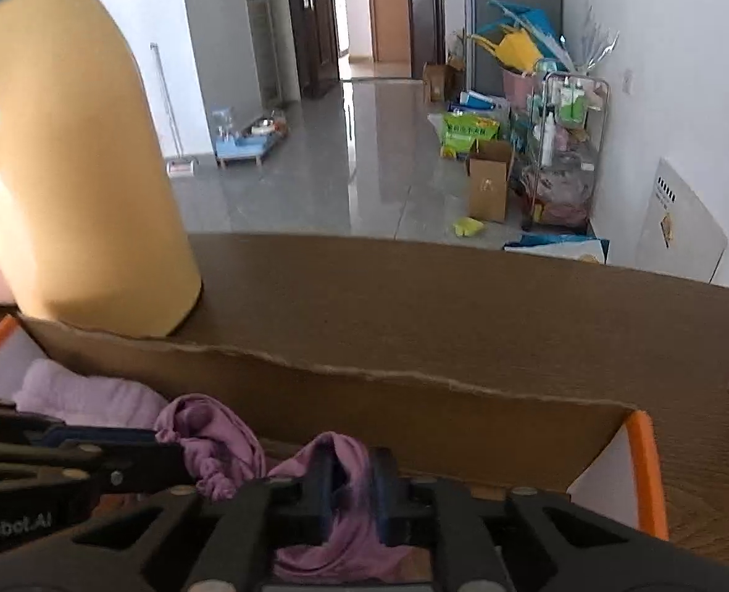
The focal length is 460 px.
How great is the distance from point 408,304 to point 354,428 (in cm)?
13.6

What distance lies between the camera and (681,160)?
912 millimetres

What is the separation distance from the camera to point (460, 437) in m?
0.177

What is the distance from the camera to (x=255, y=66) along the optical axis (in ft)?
9.566

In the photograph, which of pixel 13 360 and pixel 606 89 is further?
pixel 606 89

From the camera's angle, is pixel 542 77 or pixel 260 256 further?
pixel 542 77

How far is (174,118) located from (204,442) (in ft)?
8.938

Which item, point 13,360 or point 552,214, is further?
point 552,214

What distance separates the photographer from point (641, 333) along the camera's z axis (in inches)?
11.04

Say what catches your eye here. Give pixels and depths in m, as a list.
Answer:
- tall yellow jug (70, 150): 0.199 m
- cloth (348, 497): 0.131 m

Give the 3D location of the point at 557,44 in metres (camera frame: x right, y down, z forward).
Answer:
(0.823, -1.102, 1.639)

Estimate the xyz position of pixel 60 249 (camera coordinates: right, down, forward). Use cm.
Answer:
(-17.1, -3.1, 21.9)

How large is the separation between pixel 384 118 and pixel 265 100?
89.6cm

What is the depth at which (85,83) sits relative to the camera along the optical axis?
19.2cm

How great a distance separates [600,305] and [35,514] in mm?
339

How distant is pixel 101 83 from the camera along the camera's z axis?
0.202m

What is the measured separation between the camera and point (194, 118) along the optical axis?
7.920 ft

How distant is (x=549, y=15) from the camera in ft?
6.862
